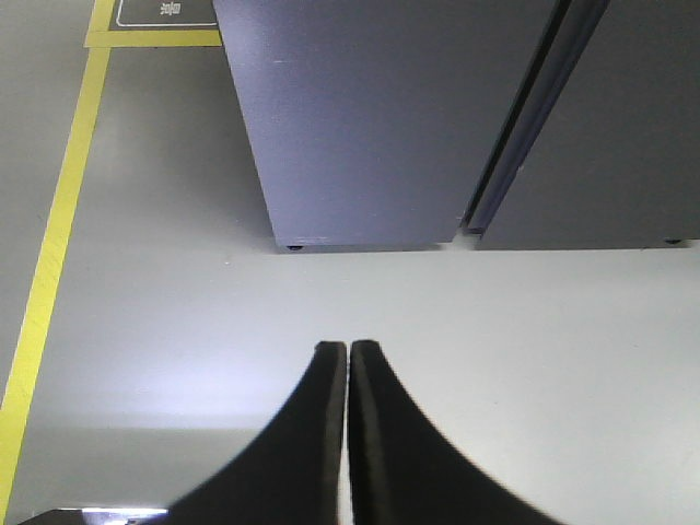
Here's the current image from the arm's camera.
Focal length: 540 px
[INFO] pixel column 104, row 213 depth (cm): 120.6
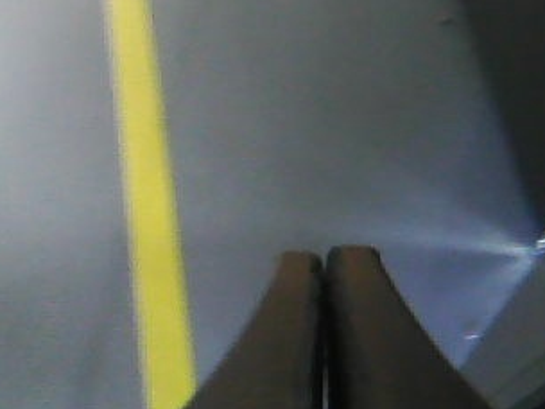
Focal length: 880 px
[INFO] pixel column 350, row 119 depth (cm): 119.7
